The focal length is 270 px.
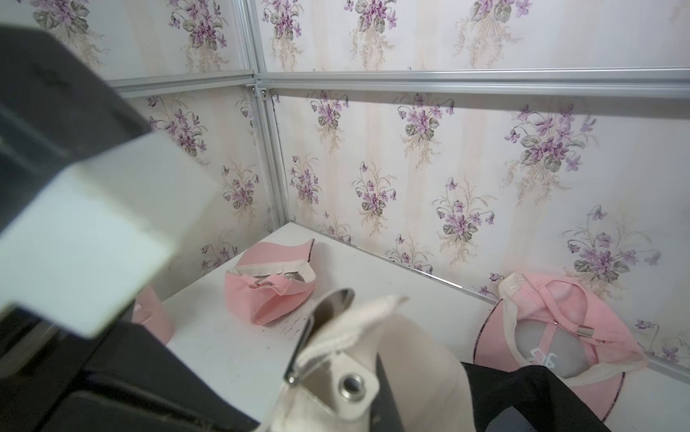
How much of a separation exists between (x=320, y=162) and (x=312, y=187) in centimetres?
8.3

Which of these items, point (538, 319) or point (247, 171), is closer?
point (538, 319)

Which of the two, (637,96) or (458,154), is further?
(458,154)

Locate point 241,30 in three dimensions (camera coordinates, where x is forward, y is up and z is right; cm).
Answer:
(65.7, 41.4, -24.6)

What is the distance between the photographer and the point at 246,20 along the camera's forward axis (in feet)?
2.125

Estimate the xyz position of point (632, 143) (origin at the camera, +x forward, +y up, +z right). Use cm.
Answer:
(36.2, 9.6, 40.9)

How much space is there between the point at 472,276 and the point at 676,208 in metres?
0.320

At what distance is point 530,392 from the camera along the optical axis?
0.300m

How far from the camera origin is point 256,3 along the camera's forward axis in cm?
63.9

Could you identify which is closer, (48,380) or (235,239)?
(48,380)

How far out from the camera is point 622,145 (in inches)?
14.51

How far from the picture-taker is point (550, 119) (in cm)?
40.8

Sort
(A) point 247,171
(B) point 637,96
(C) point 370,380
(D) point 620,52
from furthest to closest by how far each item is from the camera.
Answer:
1. (A) point 247,171
2. (D) point 620,52
3. (B) point 637,96
4. (C) point 370,380

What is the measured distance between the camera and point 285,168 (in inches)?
32.19

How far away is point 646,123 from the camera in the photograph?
345 millimetres

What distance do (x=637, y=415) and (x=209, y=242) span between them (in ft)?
2.858

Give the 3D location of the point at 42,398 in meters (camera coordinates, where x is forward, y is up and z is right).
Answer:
(0.077, -0.045, -0.080)

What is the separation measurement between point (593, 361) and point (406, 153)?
455 mm

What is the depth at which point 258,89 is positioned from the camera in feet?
2.321

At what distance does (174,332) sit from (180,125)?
0.405m

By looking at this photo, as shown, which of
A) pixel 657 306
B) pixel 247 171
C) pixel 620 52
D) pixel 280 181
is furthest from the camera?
pixel 280 181

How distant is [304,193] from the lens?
2.666ft

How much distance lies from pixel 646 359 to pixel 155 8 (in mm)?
973
